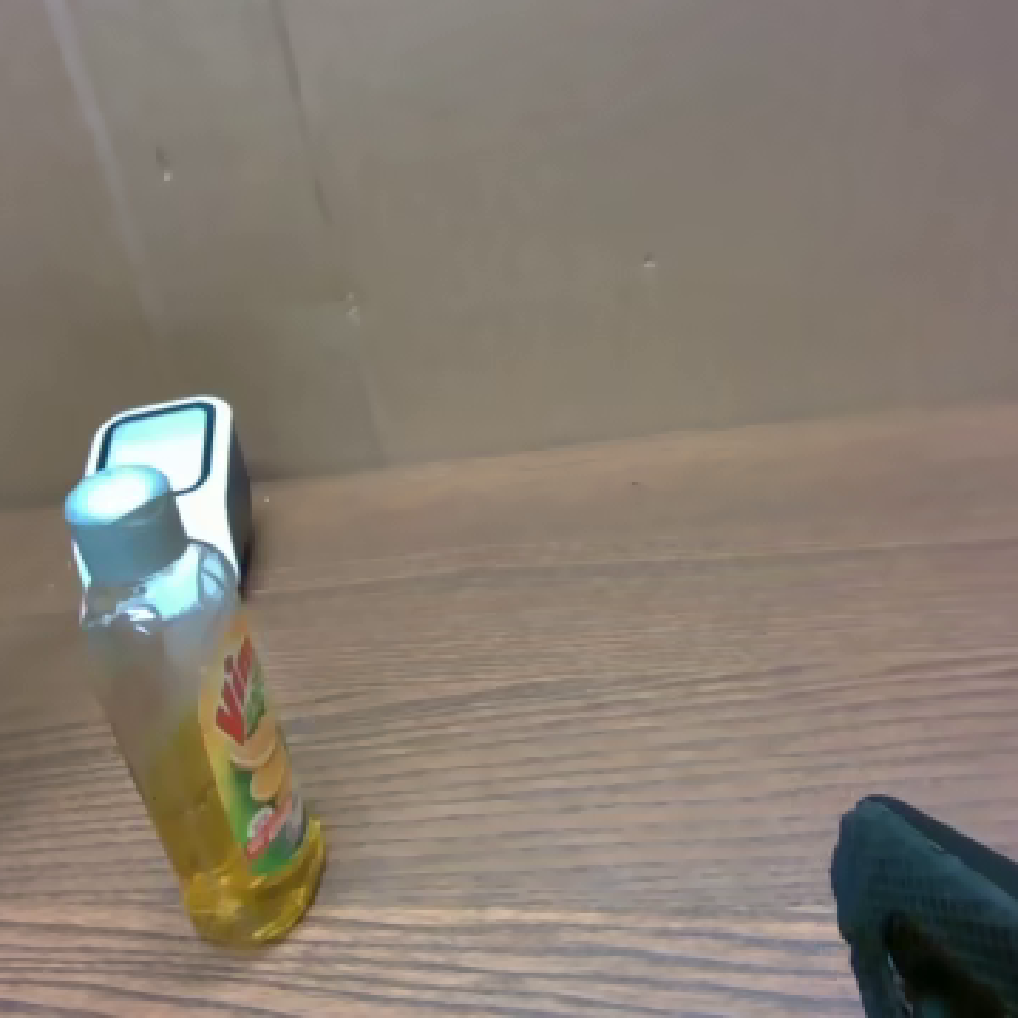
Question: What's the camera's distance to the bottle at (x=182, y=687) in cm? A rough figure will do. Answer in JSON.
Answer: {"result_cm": 27}

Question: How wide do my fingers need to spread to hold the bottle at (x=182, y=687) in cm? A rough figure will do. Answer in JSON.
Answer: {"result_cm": 5}

